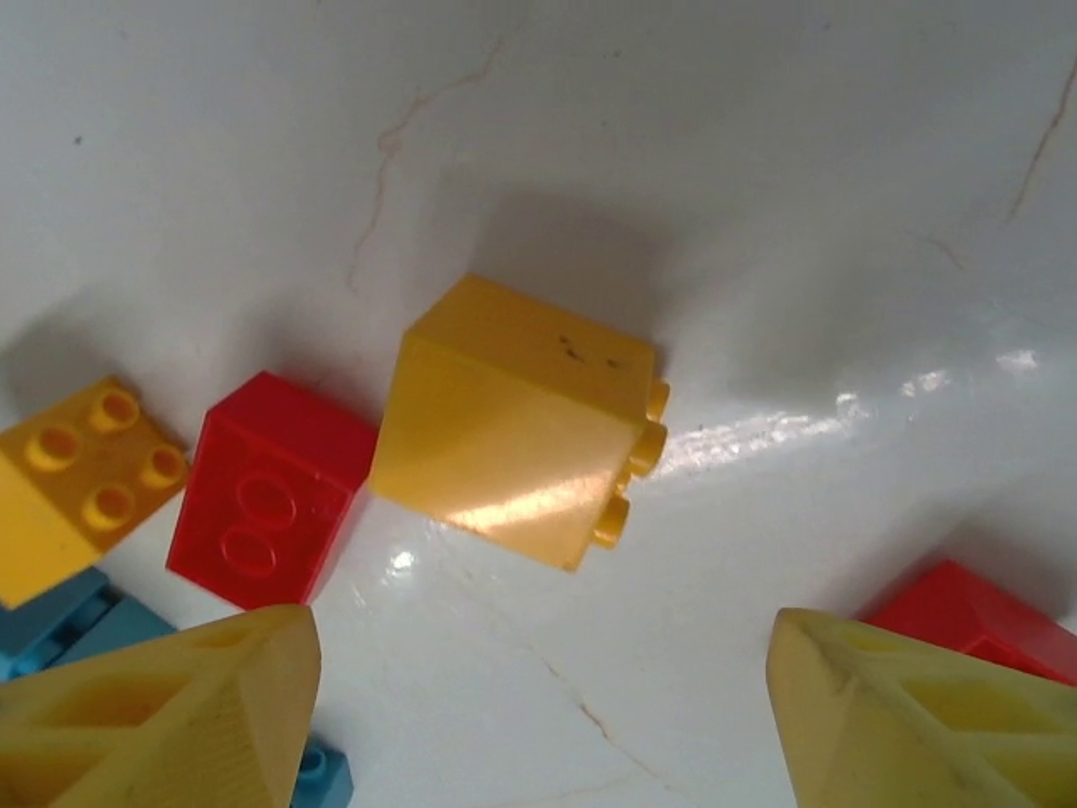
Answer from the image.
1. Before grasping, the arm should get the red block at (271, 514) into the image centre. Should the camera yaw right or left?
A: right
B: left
B
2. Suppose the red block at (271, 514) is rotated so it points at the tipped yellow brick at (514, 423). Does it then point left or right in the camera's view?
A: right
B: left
A
